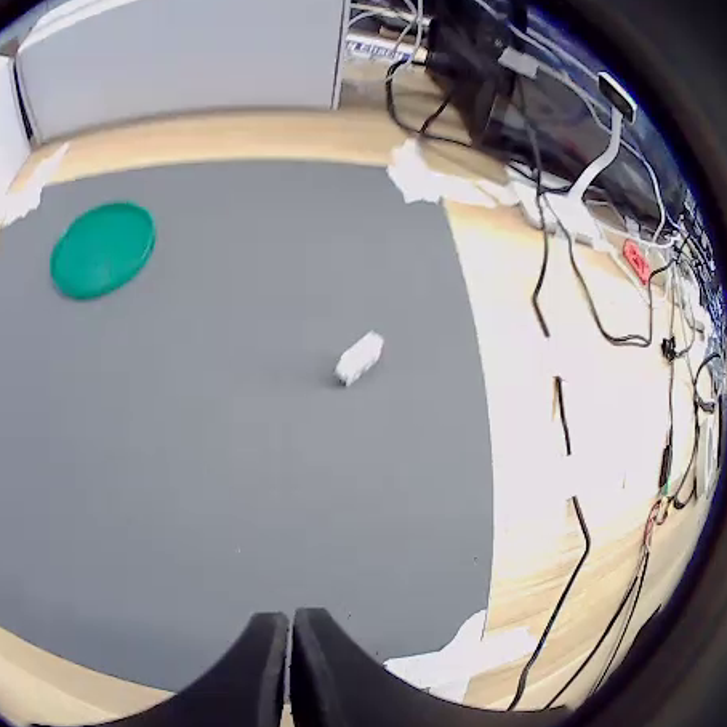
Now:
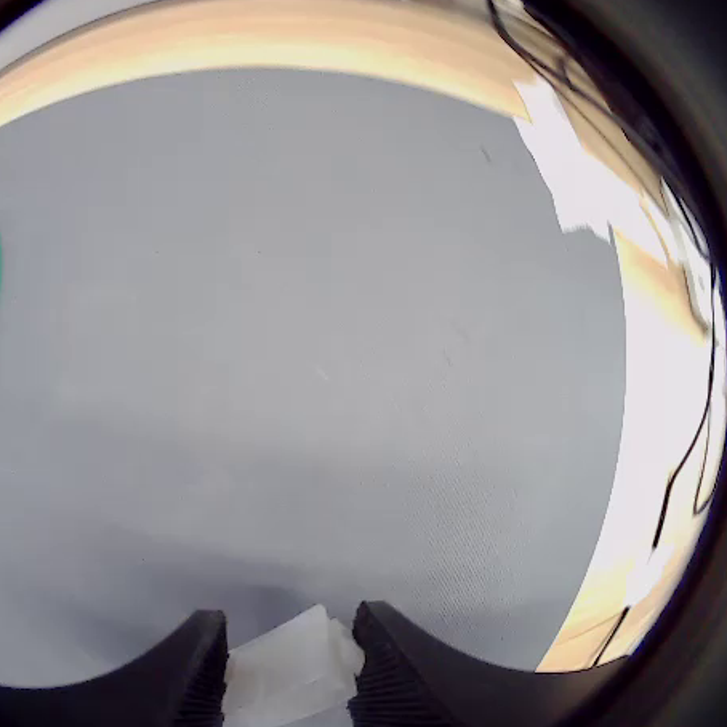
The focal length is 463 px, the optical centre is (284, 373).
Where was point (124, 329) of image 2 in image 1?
[232, 242]
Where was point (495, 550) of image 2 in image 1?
[404, 310]
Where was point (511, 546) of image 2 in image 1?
[413, 310]
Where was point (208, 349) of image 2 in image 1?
[269, 246]
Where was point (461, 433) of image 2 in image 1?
[371, 265]
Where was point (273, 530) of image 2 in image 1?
[303, 303]
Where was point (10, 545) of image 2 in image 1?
[151, 350]
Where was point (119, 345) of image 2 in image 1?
[230, 248]
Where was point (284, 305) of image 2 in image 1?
[295, 231]
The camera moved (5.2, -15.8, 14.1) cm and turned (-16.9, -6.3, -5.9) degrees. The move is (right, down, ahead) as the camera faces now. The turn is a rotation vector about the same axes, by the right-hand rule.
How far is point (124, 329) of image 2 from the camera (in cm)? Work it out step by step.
Match in image 1: (232, 242)
Lens distortion: too large to triangulate
Estimated depth ~ 11.6 cm
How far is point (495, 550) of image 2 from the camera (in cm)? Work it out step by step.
Match in image 1: (404, 310)
Lens distortion: too large to triangulate
Estimated depth ~ 10.5 cm
